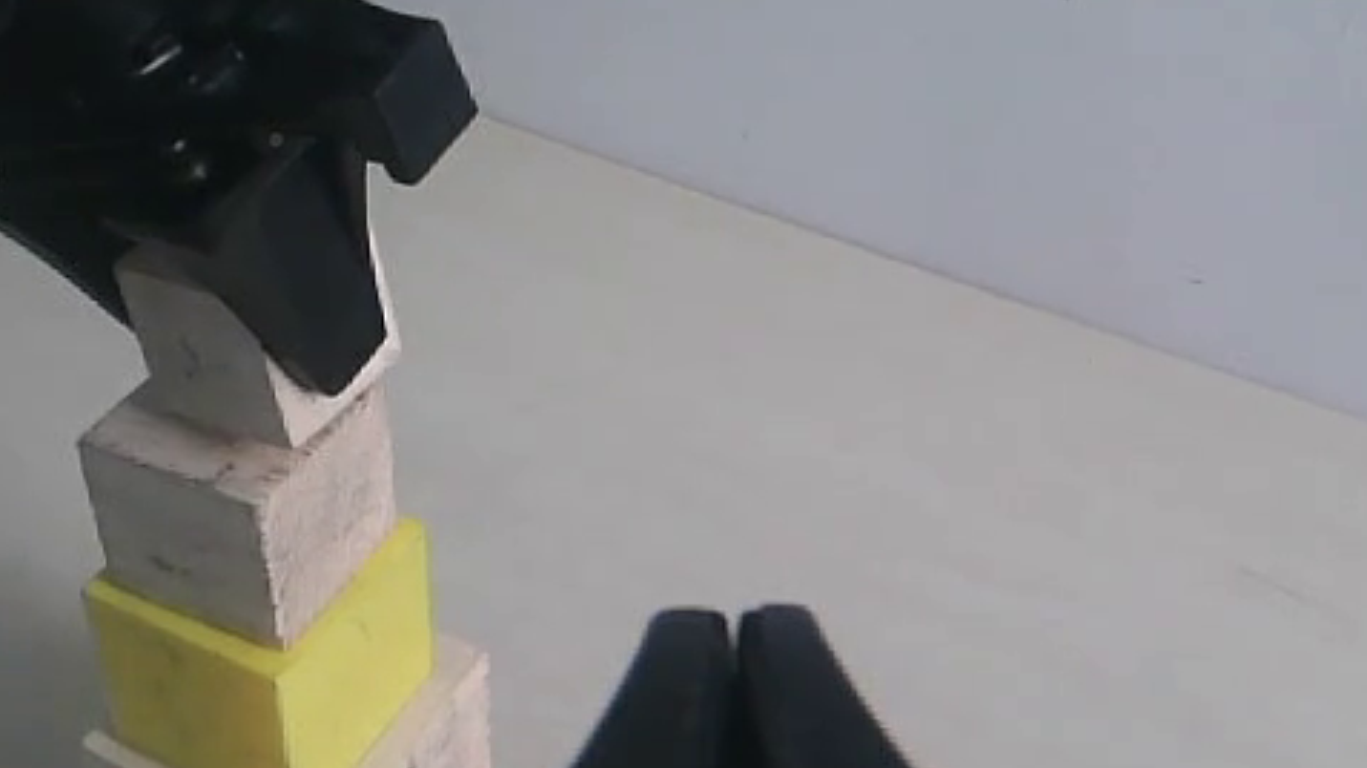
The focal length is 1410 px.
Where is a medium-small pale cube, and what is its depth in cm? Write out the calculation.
Position in the image: (239, 534)
Opposite edges: (95, 515), (393, 519)
Span in pixels = √((393 − 95)² + (519 − 515)²) = 298 px
Physical span ≈ 6.9 cm
Depth = focal length × physical span / span in pixels = 1410 × 6.9 / 298 = 32.6 cm
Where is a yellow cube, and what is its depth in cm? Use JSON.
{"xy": [265, 726], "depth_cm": 34.3}
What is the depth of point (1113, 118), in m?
0.67
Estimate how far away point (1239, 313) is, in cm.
68.8
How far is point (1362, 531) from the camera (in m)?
0.61
